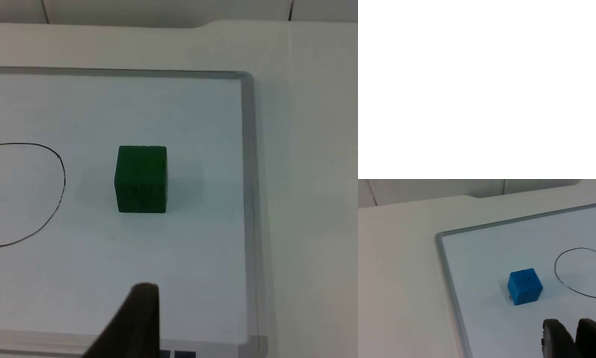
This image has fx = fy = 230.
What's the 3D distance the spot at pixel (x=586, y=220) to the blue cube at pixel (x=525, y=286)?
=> Roughly 345mm.
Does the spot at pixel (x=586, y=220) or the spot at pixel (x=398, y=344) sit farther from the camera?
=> The spot at pixel (x=586, y=220).
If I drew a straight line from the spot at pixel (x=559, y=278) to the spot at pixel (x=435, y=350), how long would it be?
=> Roughly 300mm.
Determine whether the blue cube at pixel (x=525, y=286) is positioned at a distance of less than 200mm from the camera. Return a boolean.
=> False
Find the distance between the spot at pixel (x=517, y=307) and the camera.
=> Roughly 459mm.
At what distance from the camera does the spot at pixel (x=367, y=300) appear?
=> Roughly 462mm.
